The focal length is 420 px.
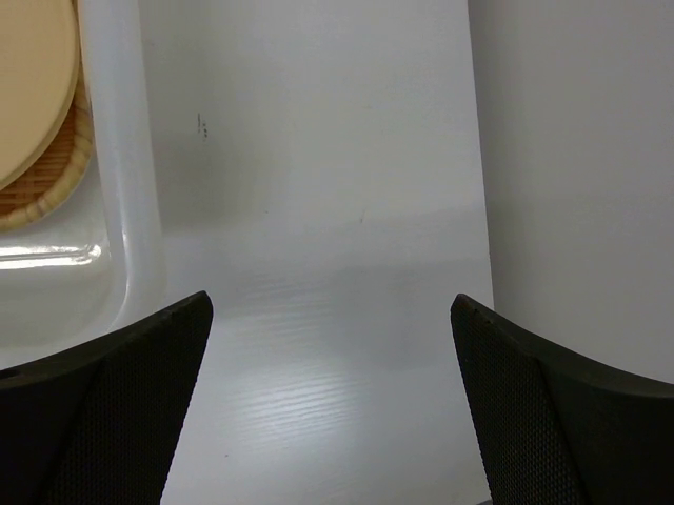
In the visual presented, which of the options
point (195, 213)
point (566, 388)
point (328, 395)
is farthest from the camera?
point (328, 395)

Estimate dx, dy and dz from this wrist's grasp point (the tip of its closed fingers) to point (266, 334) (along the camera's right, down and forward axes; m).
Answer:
(-0.051, 0.041, 0.146)

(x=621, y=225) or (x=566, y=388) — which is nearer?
(x=566, y=388)

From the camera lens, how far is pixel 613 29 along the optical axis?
0.892ft

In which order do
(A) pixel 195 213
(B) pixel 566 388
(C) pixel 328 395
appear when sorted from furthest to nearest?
(C) pixel 328 395 > (A) pixel 195 213 > (B) pixel 566 388

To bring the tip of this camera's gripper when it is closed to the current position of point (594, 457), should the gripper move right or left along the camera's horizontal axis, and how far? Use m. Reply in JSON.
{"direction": "right", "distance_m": 0.045}

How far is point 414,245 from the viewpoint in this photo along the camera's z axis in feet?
1.10

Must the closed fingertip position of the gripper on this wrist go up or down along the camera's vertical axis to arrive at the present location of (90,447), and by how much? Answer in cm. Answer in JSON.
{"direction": "down", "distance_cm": 2.0}

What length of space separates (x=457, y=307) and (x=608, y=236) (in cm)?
21.6

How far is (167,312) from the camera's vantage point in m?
0.12

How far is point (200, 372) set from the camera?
0.917ft

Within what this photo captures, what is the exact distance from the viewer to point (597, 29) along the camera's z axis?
28.2 cm

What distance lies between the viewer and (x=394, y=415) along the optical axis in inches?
13.07

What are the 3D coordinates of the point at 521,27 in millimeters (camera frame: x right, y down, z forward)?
(147, -185, 342)

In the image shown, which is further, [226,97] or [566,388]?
[226,97]

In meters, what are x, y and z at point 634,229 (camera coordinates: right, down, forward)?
(0.195, -0.013, 0.277)

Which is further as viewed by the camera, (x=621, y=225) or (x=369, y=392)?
(x=369, y=392)

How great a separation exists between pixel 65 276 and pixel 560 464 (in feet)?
0.91

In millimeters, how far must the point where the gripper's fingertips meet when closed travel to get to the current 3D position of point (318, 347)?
170

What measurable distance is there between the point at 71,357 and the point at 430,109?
316 mm

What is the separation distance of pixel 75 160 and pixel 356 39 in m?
0.21

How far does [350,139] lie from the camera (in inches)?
12.44

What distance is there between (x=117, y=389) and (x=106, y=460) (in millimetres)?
14

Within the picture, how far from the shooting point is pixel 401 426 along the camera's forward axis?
0.34m

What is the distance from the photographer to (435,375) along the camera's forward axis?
345 mm

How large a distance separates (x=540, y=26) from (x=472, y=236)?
0.17 m

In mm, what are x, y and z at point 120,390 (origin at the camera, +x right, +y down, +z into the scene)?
(-50, 31, 90)
